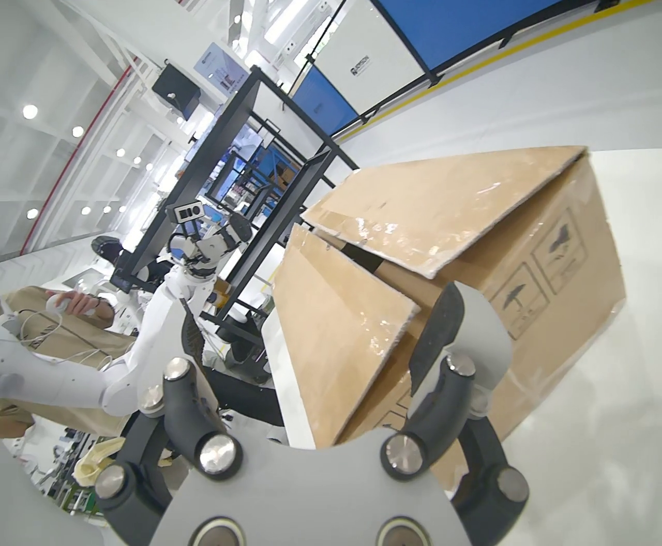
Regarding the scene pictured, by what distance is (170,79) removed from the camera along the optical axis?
10.806 feet

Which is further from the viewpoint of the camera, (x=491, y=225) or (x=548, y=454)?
(x=548, y=454)

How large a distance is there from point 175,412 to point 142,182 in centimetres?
620.5

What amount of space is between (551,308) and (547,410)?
0.115 meters

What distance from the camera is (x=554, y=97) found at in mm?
1188

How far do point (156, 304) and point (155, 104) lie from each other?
5.436 meters

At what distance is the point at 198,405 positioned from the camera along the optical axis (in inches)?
2.63

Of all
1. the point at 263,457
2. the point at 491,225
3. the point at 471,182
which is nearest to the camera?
the point at 263,457

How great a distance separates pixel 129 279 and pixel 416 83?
3.159 m

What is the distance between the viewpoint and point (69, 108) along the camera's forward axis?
3.490 metres

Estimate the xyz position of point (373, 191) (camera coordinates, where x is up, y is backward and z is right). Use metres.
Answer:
(0.091, -0.271, 0.056)

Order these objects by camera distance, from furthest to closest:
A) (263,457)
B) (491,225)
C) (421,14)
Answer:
1. (421,14)
2. (491,225)
3. (263,457)

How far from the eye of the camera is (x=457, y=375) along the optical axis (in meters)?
0.068

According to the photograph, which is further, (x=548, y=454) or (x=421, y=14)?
(x=421, y=14)

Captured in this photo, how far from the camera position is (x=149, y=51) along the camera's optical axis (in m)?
3.030

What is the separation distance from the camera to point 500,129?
4.551 feet

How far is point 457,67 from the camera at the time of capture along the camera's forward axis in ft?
7.387

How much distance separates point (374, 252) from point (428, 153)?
6.777ft

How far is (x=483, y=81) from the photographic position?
178.0 cm

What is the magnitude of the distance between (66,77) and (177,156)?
74.94 inches

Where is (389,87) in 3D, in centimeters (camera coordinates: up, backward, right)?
(218.1, -276.5, 79.4)

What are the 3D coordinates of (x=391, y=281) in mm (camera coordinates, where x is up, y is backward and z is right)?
(-5, -204, 57)
